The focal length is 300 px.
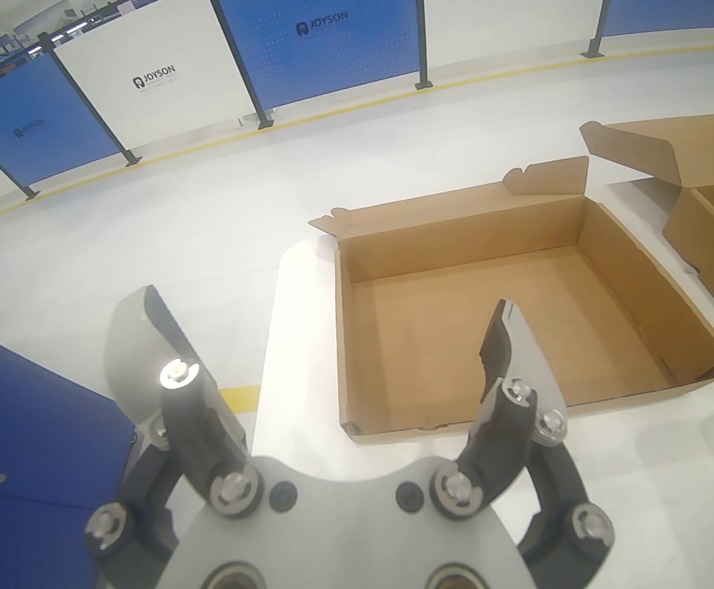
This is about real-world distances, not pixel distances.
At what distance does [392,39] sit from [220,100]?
1637 millimetres

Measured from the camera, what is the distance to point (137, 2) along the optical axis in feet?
6.593

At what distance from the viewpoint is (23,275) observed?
204.0cm

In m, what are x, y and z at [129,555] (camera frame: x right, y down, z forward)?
(-0.050, 0.057, 0.060)

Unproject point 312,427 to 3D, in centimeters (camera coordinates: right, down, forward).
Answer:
(-4.6, 13.9, 31.1)

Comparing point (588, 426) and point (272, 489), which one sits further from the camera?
point (588, 426)

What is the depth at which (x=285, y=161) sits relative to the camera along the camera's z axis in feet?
7.550

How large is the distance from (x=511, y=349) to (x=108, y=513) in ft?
0.390

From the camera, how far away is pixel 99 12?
203.1 cm

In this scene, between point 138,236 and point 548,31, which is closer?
point 138,236

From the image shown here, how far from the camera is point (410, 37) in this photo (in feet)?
7.791

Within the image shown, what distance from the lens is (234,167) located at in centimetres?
241.3

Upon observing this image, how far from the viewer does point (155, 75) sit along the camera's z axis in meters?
2.428

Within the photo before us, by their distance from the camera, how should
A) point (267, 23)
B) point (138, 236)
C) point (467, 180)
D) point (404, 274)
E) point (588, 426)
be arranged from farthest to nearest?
1. point (267, 23)
2. point (138, 236)
3. point (467, 180)
4. point (404, 274)
5. point (588, 426)

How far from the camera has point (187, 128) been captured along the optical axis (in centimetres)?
286.1

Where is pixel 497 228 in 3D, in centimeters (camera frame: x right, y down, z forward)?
(17.8, -8.3, 37.6)

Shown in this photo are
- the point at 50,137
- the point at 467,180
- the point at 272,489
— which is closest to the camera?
the point at 272,489

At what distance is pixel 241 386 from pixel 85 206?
2.739 meters

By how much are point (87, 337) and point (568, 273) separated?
2.040 meters

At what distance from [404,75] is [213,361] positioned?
9.417 feet

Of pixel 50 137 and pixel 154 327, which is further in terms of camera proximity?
pixel 50 137

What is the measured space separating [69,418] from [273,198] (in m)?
1.576

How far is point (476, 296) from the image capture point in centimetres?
36.9
